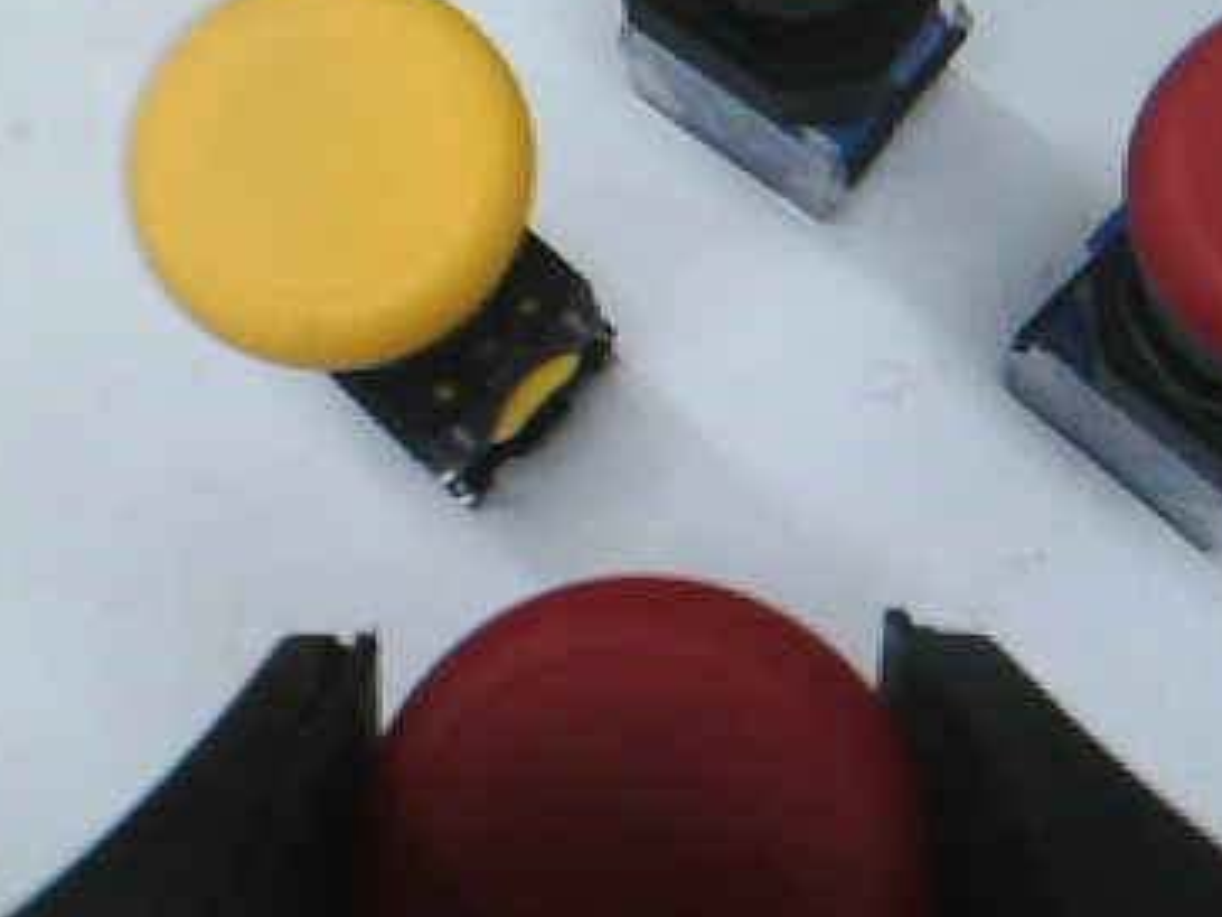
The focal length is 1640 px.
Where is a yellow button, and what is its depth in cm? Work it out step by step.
Pixel: (334, 129)
Edges: (132, 167), (532, 167)
Size in pixels = 532 − 132 = 400 px
True size ≈ 3.7 cm
Depth = focal length × true size ÷ size in pixels = 1640 × 3.7 ÷ 400 = 15.2 cm
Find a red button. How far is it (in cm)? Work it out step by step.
Pixel: (639, 895)
Edges: (357, 903), (928, 903)
Size in pixels = 928 − 357 = 571 px
True size ≈ 3.6 cm
Depth = focal length × true size ÷ size in pixels = 1640 × 3.6 ÷ 571 = 10.3 cm
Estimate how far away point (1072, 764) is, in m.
0.099
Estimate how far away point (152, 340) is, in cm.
22.8
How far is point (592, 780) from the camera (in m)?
0.104
